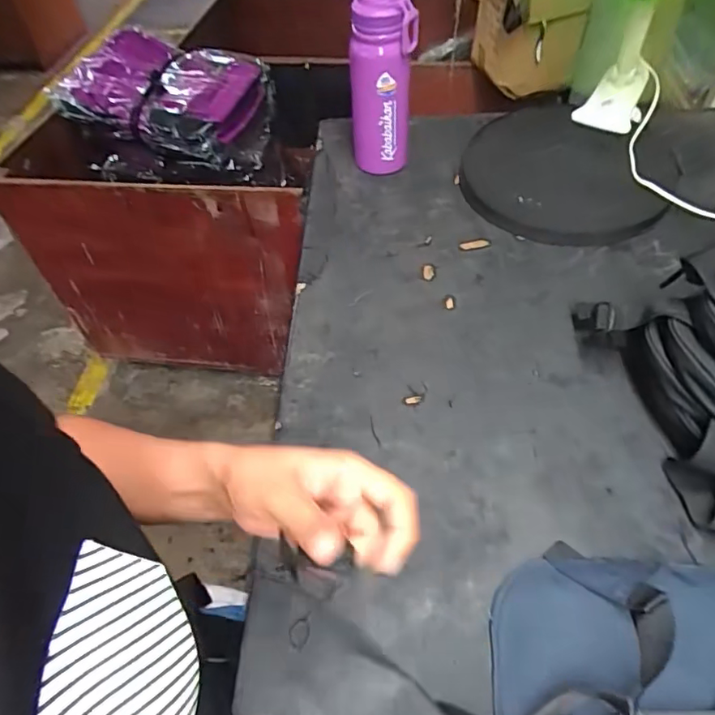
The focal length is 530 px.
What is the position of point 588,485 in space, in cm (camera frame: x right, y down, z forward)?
(20.7, 11.5, 47.3)

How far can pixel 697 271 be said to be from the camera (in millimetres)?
442

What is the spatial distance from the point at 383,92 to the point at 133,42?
103.9cm

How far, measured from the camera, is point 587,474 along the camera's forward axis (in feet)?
1.575

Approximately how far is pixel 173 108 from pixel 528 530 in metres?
1.236

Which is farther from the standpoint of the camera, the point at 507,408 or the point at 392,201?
the point at 392,201

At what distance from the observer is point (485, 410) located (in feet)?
1.727

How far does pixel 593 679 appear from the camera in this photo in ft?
1.221

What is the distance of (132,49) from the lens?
1.369 m

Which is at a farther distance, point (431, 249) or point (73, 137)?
point (73, 137)

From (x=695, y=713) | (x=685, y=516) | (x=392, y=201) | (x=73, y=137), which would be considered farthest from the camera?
(x=73, y=137)

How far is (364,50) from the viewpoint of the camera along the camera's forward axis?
2.122 ft

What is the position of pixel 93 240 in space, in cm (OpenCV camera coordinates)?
(-59.4, -26.3, 118.8)

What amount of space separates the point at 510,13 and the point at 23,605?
47.92 inches

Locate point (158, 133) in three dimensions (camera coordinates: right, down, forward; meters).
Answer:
(-0.475, -0.535, 1.259)

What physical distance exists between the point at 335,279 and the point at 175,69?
101.4cm

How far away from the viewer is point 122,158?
4.392ft

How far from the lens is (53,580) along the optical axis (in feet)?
0.771

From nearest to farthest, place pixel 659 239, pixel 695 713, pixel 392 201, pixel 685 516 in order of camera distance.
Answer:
pixel 695 713
pixel 685 516
pixel 659 239
pixel 392 201

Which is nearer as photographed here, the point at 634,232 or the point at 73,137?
the point at 634,232

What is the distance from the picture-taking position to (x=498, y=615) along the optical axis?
40.5 cm

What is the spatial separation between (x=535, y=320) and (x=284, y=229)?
647 millimetres

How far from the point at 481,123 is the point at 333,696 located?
0.768m
